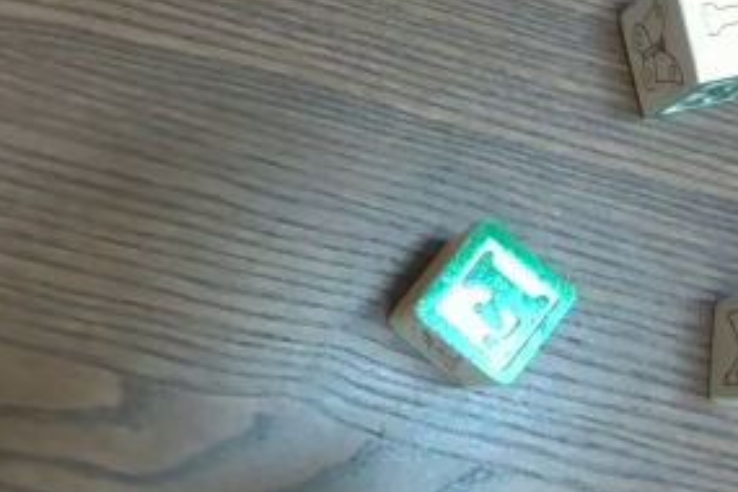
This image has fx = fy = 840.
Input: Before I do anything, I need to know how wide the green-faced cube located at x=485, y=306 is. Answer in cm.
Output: 3.2 centimeters
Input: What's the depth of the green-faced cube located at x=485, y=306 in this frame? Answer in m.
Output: 0.202 meters
